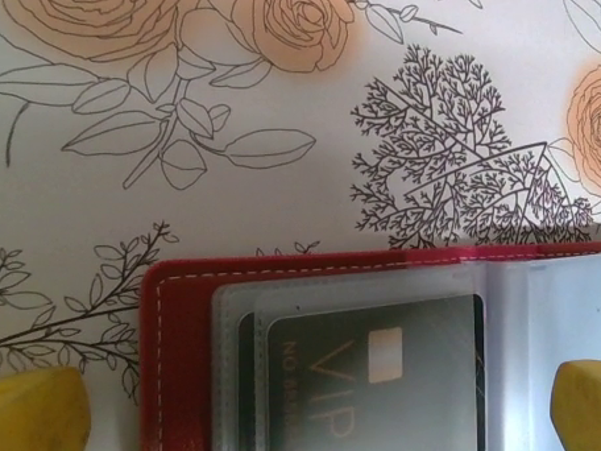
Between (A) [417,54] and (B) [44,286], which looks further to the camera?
(A) [417,54]

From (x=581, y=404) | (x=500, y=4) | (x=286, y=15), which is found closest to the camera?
(x=581, y=404)

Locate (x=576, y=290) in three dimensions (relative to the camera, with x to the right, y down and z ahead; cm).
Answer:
(7.1, 1.7, 12.8)

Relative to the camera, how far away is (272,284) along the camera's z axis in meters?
0.10

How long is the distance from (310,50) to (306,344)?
0.06 metres

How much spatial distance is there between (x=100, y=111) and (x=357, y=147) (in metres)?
0.06

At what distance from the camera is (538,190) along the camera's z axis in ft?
0.46

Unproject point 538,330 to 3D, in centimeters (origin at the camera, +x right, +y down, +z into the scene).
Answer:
(5.8, 2.6, 12.4)

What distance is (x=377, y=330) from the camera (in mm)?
109

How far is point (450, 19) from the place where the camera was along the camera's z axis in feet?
0.42

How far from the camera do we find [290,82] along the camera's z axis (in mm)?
112

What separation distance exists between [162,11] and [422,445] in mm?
107

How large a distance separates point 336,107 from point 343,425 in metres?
0.07

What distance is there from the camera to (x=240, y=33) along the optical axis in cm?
10.7

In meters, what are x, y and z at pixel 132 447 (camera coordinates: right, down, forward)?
(-0.032, 0.043, 0.103)

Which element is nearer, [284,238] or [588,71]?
[284,238]

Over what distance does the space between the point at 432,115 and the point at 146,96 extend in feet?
0.22

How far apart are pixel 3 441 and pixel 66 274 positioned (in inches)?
1.33

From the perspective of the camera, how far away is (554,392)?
99 millimetres

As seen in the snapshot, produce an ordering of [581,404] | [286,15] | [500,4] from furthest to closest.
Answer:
1. [500,4]
2. [286,15]
3. [581,404]

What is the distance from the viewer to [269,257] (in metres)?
0.11

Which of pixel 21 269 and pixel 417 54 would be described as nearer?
pixel 21 269

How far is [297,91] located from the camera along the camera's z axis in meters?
0.11
